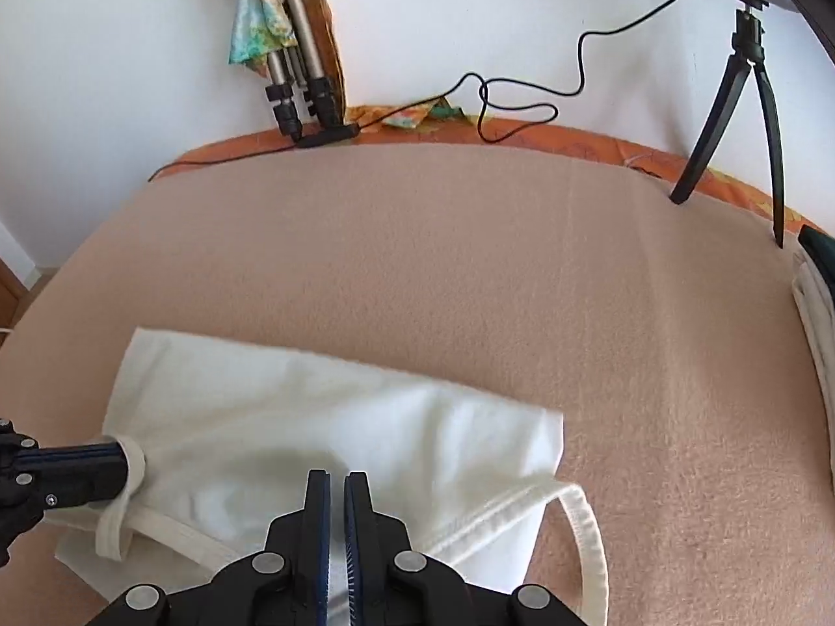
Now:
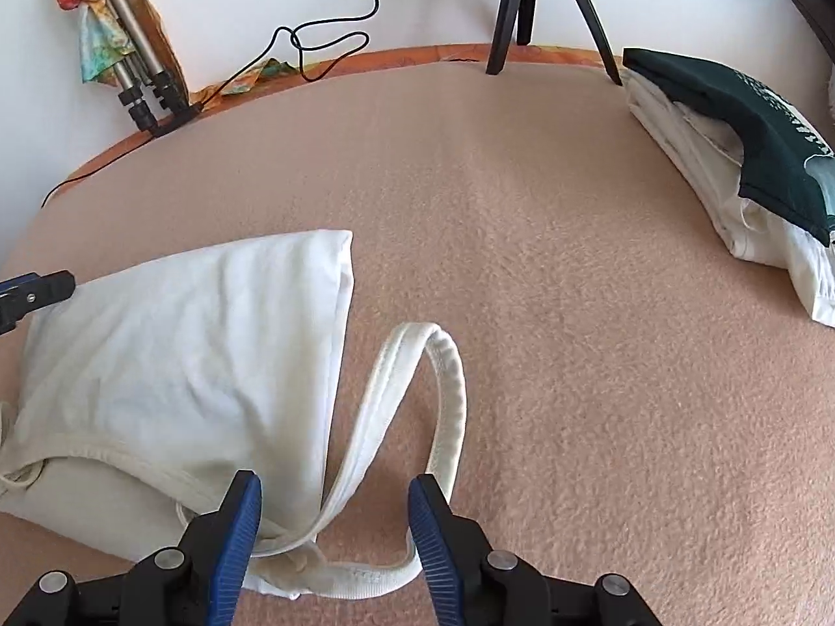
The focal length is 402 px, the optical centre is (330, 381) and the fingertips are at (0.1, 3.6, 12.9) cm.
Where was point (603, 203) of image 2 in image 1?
[761, 421]
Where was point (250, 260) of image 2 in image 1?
[467, 421]
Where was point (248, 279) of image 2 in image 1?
[461, 447]
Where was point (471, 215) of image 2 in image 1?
[663, 414]
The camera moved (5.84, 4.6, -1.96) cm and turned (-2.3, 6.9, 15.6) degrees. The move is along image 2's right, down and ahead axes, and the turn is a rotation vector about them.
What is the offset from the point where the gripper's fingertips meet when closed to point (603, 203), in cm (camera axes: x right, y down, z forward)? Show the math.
In image 1: (761, 421)
Lens distortion: too large to triangulate
Depth ≈ 13.9 cm
Right of the camera ≈ 12.6 cm
Down from the camera ≈ -8.2 cm
Offset = (right, down, depth) - fingertips = (12.6, -8.2, 13.9) - (0.1, 3.6, 12.9) = (12.5, -11.8, 1.0) cm
If I closed now, would that point be between the fingertips? no
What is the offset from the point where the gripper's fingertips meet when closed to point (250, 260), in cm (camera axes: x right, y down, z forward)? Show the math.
In image 1: (467, 421)
Lens distortion: small
Without the rotation = (467, 421) rotated by (2.3, -6.9, -15.6) degrees = (419, 373)
Disparity in x = 419 - 250 = 169 px
Pixels from centre = 419 - 330 = 89 px
Depth = (focal length · move right - pixels from centre · move ahead) / disparity = (402 · 5.84 - 89 · (-1.96)) / 169 = (2347.68 - (-174.44)) / 169 = 2522.12 / 169 = 14.9 cm
Right of the camera ≈ -3.1 cm
Down from the camera ≈ -4.7 cm
Offset = (right, down, depth) - fingertips = (-3.1, -4.7, 14.9) - (0.1, 3.6, 12.9) = (-3.2, -8.3, 2.0) cm
If I closed now, would that point be between the fingertips? no
